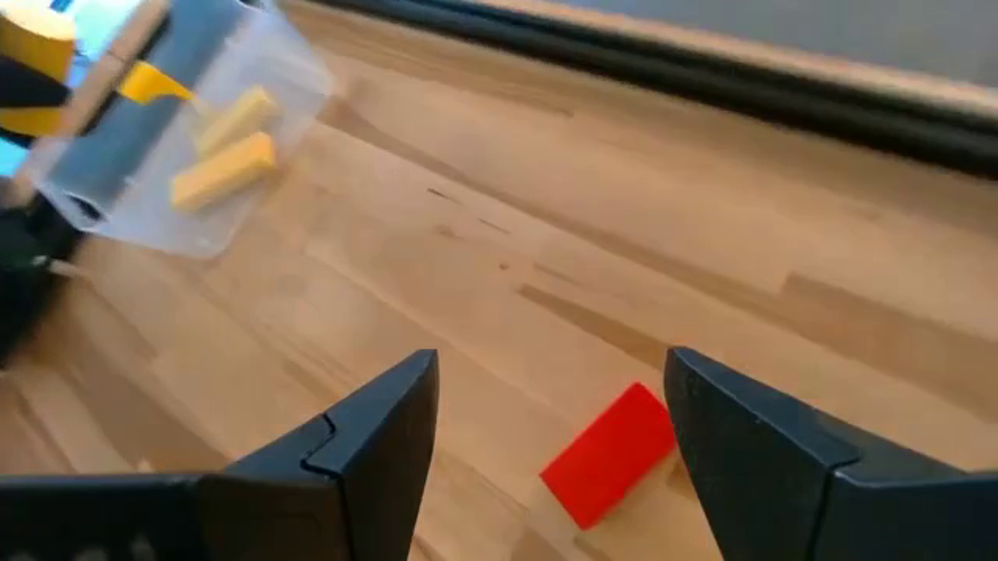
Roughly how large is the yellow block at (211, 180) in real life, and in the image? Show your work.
Actual size ≈ 9.5 cm
Opposite edges: (171, 203), (273, 145)
Apparent size = √((273 - 171)² + (203 - 145)²) = 117 px
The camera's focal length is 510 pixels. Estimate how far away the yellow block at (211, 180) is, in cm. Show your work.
Depth = focal length · actual size / apparent size = 510 · 9.5 / 117 = 41.4 cm
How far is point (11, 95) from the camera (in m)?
0.241
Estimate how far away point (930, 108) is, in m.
0.227
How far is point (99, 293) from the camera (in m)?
0.424
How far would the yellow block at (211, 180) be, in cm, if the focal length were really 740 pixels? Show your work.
Depth = focal length · actual size / apparent size = 740 · 9.5 / 117 = 60.1 cm
